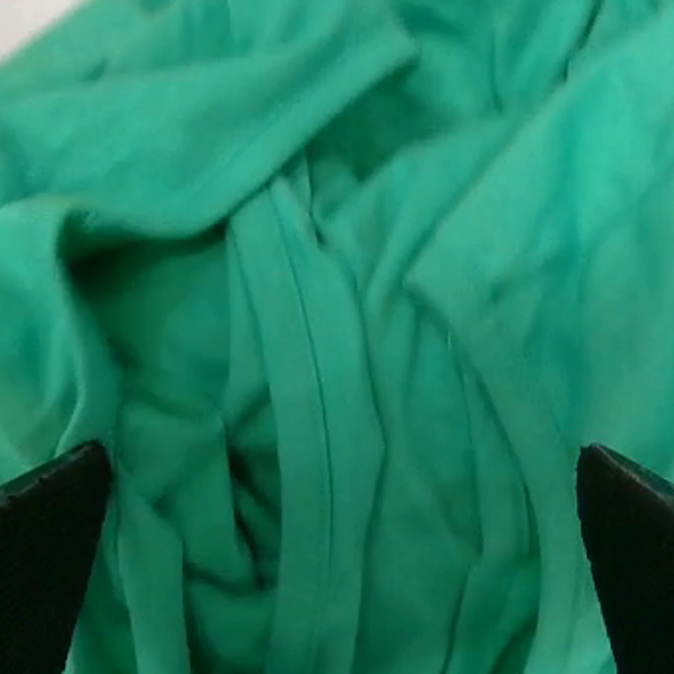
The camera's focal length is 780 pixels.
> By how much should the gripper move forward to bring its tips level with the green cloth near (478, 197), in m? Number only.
0.047
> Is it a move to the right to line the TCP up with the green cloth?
yes
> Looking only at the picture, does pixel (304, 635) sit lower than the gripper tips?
yes
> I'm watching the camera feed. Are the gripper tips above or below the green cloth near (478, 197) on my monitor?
below
